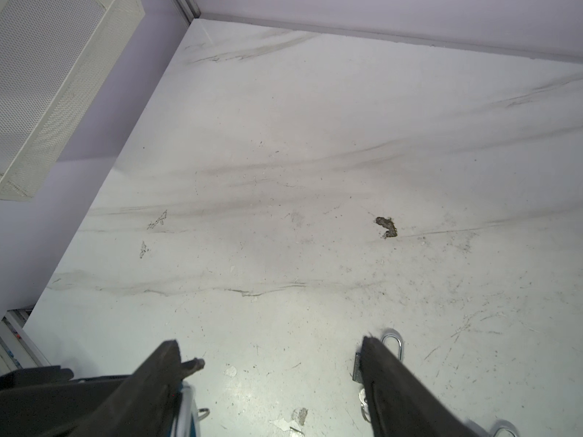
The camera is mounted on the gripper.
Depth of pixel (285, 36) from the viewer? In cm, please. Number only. 45.9
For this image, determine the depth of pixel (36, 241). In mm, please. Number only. 429
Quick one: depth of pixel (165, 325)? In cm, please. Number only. 37.0
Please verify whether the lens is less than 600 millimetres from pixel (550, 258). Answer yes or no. yes
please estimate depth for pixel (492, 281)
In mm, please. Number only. 305
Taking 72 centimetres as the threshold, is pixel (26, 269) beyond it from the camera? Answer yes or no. no
